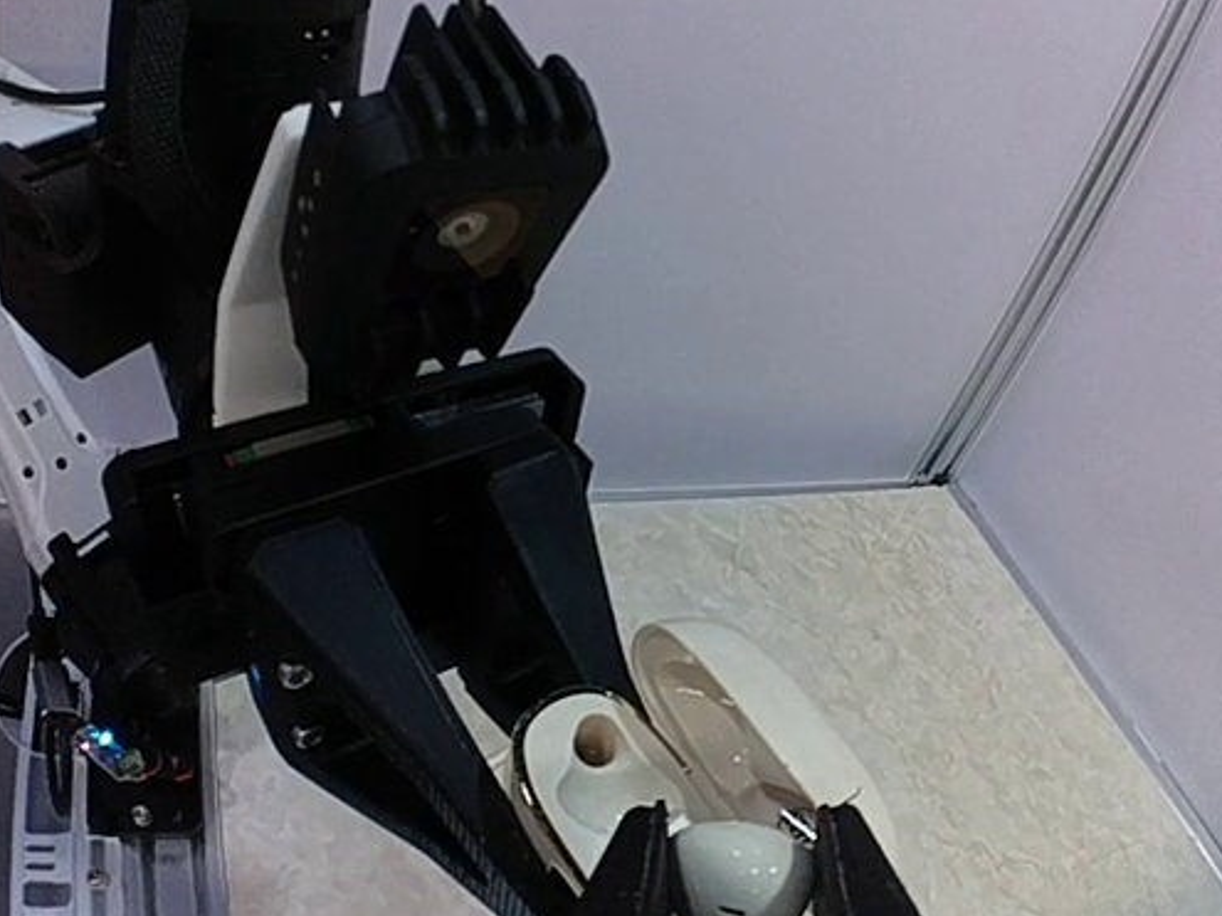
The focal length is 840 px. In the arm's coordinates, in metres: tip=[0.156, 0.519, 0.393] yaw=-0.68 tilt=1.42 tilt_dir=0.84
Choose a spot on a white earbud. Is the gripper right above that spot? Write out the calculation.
White earbud: pixel (744, 880)
Where the gripper would land: (739, 843)
Gap right in the image ≈ -0.002 m
Gap up in the image ≈ -0.009 m
Image right, in the arm's axes = (cos(yaw), sin(yaw)) = (cos(-0.68), sin(-0.68)) = (0.778, -0.629)
Image up, in the arm's axes = (-sin(yaw), cos(yaw)) = (0.629, 0.778)
Move = gap right · image right + gap up · image up = -0.002 · (0.778, -0.629) + (-0.009) · (0.629, 0.778) = (-0.007, -0.006) m
New position = tip + move = (0.156, 0.519) + (-0.007, -0.006) = (0.149, 0.513) m
Length of the move = √((-0.007)² + (-0.006)²) = 0.009 m
Lined up (within 0.02 m)? 0.009 < 0.02, so yes
